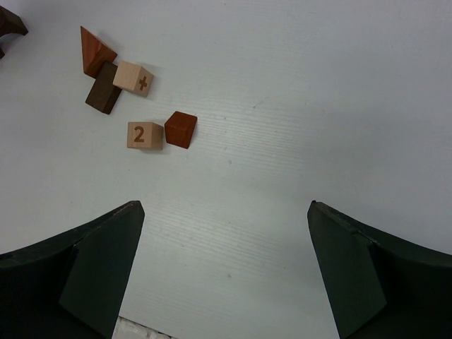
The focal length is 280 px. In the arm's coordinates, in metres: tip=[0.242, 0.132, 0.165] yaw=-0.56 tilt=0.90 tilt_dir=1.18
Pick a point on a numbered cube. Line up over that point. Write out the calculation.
Numbered cube: at (143, 134)
Going straight down, the gripper lands at: (256, 190)
Gap right in the picture ≈ -0.121 m
Gap up in the picture ≈ 0.063 m
Picture right, in the arm's axes = (cos(yaw), sin(yaw)) = (cos(-0.56), sin(-0.56)) = (0.847, -0.531)
Picture up, in the arm's axes = (-sin(yaw), cos(yaw)) = (0.531, 0.847)
Move = gap right · picture right + gap up · picture up = -0.121 · (0.847, -0.531) + 0.063 · (0.531, 0.847) = (-0.069, 0.118) m
Target = tip + move = (0.242, 0.132) + (-0.069, 0.118) = (0.173, 0.250) m
Length of the move = √((-0.069)² + 0.118²) = 0.137 m
Already lined up (within 0.02 m)? 0.137 ≥ 0.02, so no
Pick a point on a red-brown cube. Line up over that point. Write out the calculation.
Red-brown cube: at (179, 126)
Going straight down, the gripper lands at: (256, 190)
Gap right in the picture ≈ -0.083 m
Gap up in the picture ≈ 0.072 m
Picture right, in the arm's axes = (cos(yaw), sin(yaw)) = (cos(-0.56), sin(-0.56)) = (0.847, -0.531)
Picture up, in the arm's axes = (-sin(yaw), cos(yaw)) = (0.531, 0.847)
Move = gap right · picture right + gap up · picture up = -0.083 · (0.847, -0.531) + 0.072 · (0.531, 0.847) = (-0.032, 0.105) m
Target = tip + move = (0.242, 0.132) + (-0.032, 0.105) = (0.210, 0.237) m
Length of the move = √((-0.032)² + 0.105²) = 0.110 m
Already lined up (within 0.02 m)? 0.110 ≥ 0.02, so no
